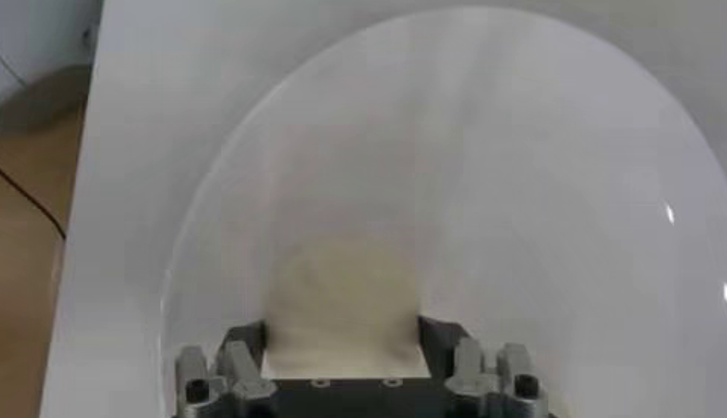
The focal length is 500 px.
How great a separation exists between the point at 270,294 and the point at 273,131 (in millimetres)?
79

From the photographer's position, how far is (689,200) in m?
0.28

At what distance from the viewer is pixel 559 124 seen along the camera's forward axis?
0.27m

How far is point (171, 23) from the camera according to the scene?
8.78 inches

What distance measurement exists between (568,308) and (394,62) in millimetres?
161

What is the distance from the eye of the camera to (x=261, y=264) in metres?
0.23

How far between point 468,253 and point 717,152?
17.3cm

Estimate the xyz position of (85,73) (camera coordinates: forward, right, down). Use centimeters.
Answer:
(75.8, -44.2, -21.5)

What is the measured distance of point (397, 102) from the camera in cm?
24.0

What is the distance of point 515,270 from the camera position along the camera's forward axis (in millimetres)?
269

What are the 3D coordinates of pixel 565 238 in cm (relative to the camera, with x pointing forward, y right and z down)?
(27.6, 10.8, 1.6)

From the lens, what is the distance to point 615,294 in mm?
285

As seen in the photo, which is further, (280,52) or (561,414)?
(561,414)

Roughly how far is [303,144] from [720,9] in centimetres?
26.7

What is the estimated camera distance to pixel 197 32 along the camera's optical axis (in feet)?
0.74

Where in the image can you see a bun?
(341, 314)

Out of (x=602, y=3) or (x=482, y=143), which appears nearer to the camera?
(x=482, y=143)

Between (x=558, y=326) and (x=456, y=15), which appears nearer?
(x=456, y=15)
